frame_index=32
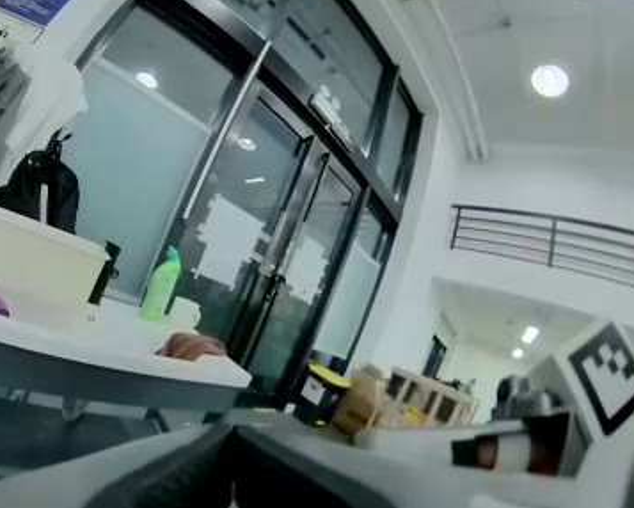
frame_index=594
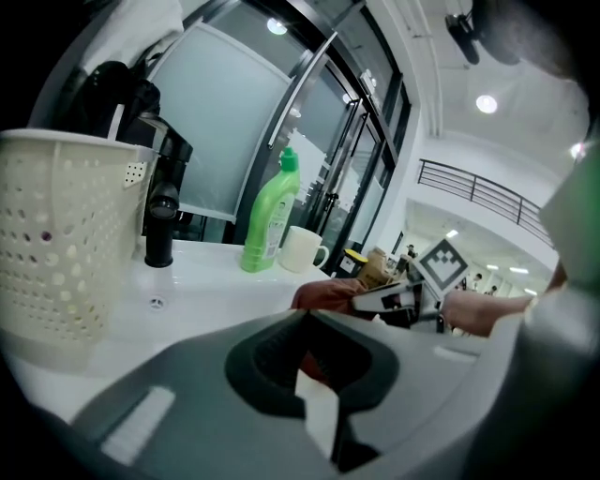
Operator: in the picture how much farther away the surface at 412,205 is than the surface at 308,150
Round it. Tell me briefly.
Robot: 240 cm.
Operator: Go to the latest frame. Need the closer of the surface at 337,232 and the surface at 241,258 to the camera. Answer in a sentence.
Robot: The surface at 241,258 is nearer the lens.
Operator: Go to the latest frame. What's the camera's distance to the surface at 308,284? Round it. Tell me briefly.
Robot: Depth: 28 cm.
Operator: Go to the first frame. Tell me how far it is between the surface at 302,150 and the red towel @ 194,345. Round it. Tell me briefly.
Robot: Just about 202 cm.
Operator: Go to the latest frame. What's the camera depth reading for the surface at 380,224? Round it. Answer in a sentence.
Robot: Its depth is about 272 cm.
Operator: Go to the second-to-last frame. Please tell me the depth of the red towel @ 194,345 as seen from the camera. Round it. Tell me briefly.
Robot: About 63 cm.
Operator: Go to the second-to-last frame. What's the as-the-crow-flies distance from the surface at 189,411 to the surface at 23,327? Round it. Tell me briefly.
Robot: Around 39 cm.
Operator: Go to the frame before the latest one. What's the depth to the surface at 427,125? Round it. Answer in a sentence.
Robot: The camera is 411 cm from the surface at 427,125.
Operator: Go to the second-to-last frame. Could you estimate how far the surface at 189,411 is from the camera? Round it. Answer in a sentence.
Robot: It's roughly 48 cm from the lens.
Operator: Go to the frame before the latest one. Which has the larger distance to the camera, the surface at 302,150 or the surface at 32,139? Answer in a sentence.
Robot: The surface at 302,150 is more distant.
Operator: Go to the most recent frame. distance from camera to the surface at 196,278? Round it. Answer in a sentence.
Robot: The surface at 196,278 sits about 18 cm away.
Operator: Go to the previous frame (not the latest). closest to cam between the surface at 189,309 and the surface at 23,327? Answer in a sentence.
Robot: The surface at 23,327 is closer.
